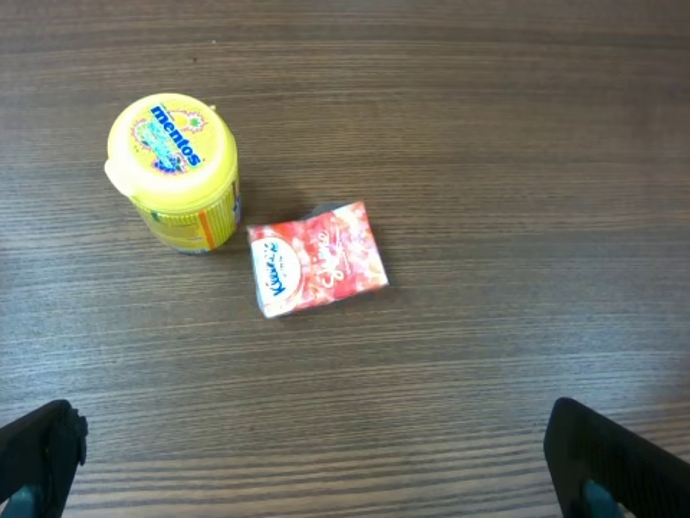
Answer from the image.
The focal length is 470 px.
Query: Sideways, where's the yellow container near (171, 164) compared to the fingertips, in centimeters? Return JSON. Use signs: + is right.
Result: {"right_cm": -6.1}
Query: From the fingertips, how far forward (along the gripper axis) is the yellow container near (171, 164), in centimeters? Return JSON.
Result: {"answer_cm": 12.7}
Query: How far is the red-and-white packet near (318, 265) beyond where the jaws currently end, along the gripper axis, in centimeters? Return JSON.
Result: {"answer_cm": 16.2}
